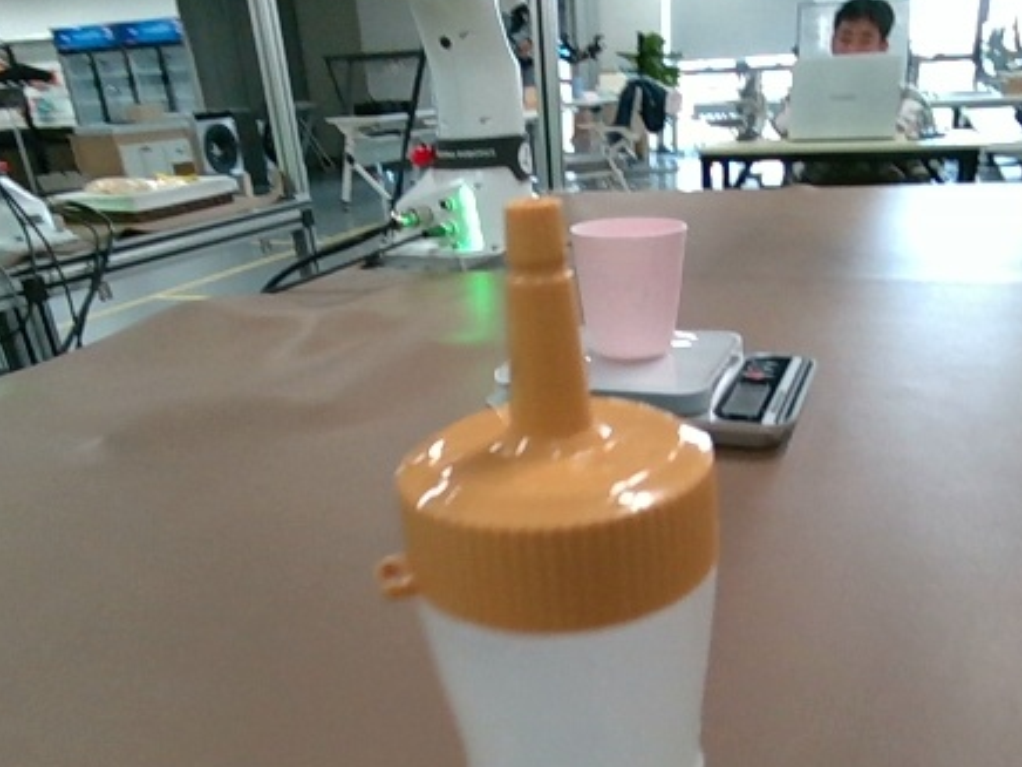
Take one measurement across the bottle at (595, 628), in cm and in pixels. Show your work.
Physical size ≈ 4.8 cm
Edge pixels: (429, 640), (712, 620)
Size in pixels = √((712 - 429)² + (640 - 620)²) = 284 px
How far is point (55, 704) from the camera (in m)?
0.353
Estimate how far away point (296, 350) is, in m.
0.809
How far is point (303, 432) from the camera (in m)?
0.619
